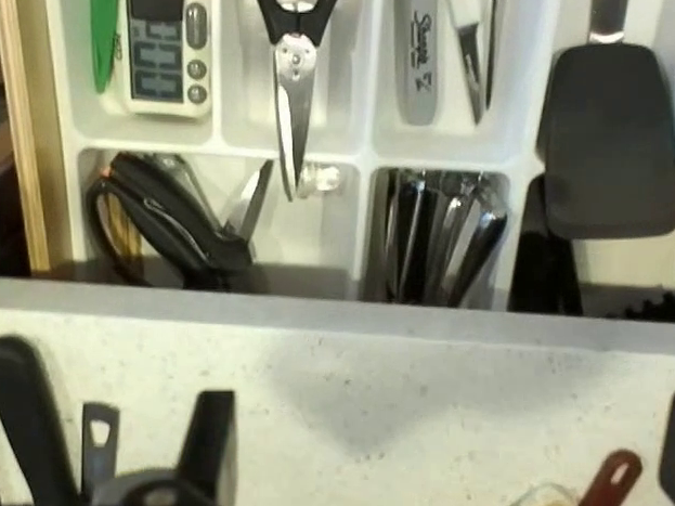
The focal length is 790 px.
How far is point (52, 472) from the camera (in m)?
0.456
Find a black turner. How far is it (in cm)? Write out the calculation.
Location: (607, 144)
Opposite edges: (548, 97), (666, 85)
Apparent span = √((666 − 548)² + (97 − 85)²) = 119 px
True span ≈ 7.4 cm
Distance = focal length × true span / apparent span = 790 × 7.4 / 119 = 49.1 cm
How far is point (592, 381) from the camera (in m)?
0.419
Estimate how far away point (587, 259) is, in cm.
55.8
